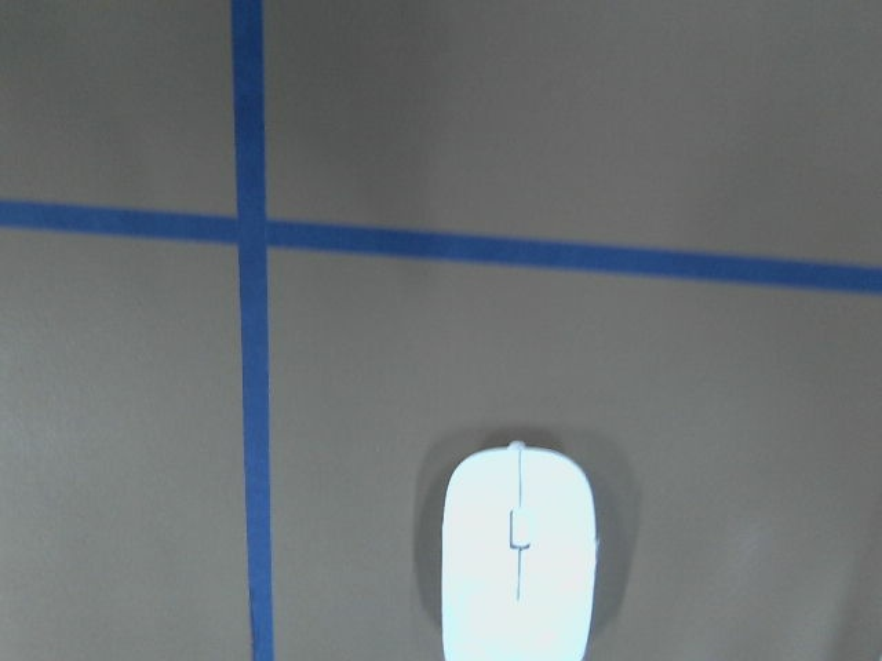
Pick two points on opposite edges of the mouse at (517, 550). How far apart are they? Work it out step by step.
True span ~ 5.5 cm
Edges: (443, 550), (596, 550)
Span in the image = 596 - 443 = 153 px
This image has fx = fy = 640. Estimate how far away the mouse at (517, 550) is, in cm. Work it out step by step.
Distance from the camera = focal length * true span / span in the image = 640 * 5.5 / 153 = 23.0 cm
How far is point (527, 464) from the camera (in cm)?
22.7
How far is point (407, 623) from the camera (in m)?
0.269
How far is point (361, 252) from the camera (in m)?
0.216
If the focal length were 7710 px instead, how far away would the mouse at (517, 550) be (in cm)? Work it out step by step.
Distance from the camera = focal length * true span / span in the image = 7710 * 5.5 / 153 = 277.2 cm
